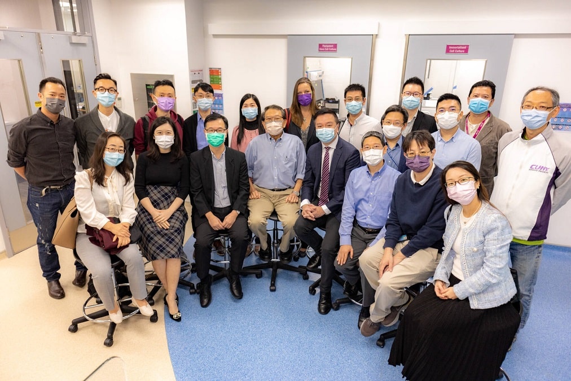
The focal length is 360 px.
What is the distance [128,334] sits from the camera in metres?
2.81

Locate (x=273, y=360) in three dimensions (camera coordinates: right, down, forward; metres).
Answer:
(-0.08, 1.21, 2.55)

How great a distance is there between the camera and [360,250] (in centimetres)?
288

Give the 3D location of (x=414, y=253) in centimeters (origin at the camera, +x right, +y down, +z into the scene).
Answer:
(94, 46, 261)

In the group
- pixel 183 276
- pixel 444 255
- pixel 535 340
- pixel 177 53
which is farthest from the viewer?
pixel 177 53

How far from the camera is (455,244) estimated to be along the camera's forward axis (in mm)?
2254

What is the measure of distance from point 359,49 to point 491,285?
3.20 meters

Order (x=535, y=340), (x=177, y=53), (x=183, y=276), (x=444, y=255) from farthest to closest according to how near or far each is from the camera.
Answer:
(x=177, y=53), (x=183, y=276), (x=535, y=340), (x=444, y=255)

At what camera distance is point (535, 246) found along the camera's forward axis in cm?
248

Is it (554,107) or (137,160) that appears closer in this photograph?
(554,107)

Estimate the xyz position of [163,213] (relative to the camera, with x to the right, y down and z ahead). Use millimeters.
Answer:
(-1037, 196, 3045)

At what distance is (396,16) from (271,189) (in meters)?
2.52

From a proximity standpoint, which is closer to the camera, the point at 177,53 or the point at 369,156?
the point at 369,156

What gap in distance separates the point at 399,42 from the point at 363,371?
354 cm

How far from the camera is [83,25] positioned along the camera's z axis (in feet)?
14.7

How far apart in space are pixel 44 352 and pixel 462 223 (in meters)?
3.03

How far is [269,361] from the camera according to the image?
2.54 metres

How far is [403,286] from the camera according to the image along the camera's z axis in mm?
2531

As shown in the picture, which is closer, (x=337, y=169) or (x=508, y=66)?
(x=337, y=169)

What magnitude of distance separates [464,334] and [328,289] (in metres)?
1.24

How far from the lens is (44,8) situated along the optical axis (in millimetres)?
4332

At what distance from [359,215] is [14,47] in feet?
12.5

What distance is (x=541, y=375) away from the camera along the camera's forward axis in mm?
2447
